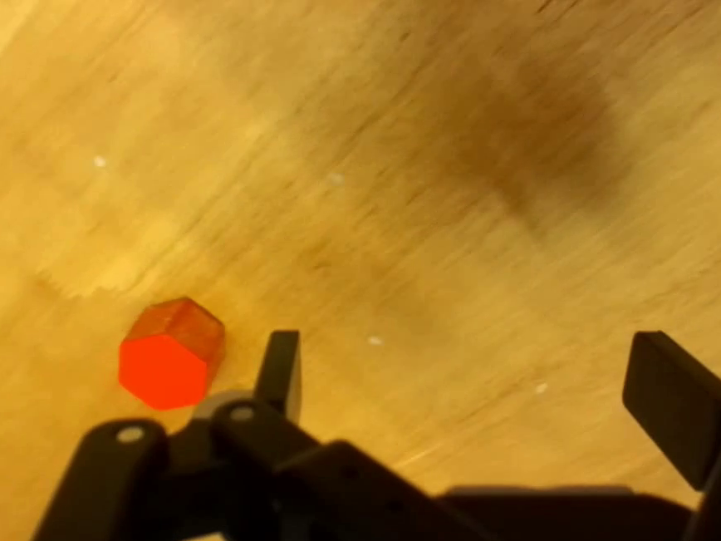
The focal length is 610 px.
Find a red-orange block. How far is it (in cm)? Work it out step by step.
Location: (171, 351)
Edge pixels: (142, 400), (203, 308)
Size in the image = √((203 − 142)² + (400 − 308)²) = 110 px
Real size ≈ 4.4 cm
Distance from the camera = focal length × real size ÷ size in the image = 610 × 4.4 ÷ 110 = 24.4 cm
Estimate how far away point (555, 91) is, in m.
0.209
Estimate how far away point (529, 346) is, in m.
0.259
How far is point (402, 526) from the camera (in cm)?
7.9
